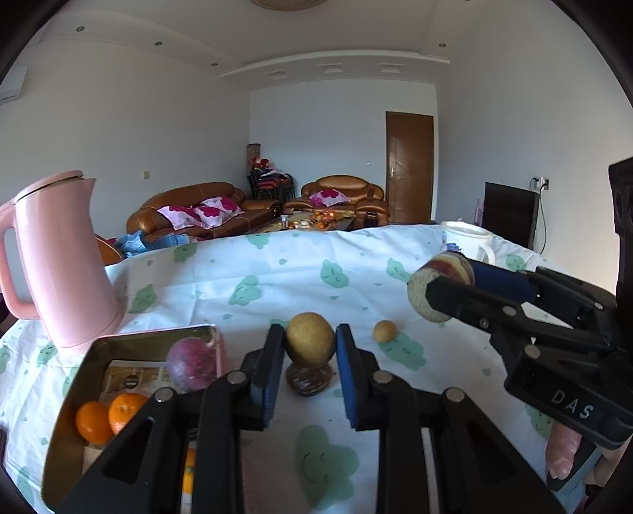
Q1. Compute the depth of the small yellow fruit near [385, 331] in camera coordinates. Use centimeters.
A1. 24.4

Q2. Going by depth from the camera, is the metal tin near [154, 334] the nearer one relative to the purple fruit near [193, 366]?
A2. No.

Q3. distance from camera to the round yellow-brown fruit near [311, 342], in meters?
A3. 0.106

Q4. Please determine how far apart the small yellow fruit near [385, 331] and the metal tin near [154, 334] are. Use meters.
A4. 0.237

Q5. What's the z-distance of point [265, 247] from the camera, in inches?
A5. 16.1

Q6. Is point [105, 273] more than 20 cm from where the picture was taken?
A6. Yes.

